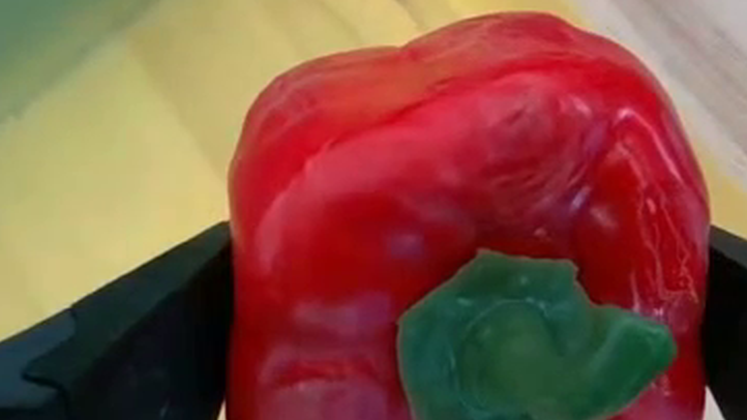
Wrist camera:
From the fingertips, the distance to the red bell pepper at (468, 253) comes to 1.2 in.
